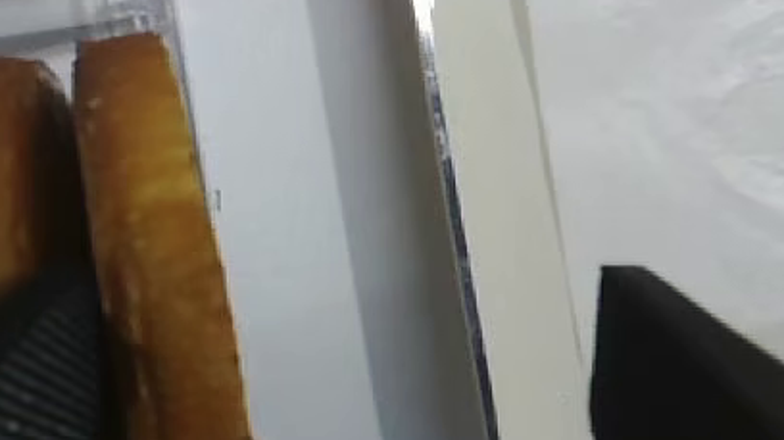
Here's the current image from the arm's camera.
If air were blown at the round golden-crusted bun halves from the outside inward toward the photo's middle, which way would the round golden-crusted bun halves be pushed, left or right?
right
Starting from the centre of the picture, which direction leads toward the round golden-crusted bun halves, right or left?
left
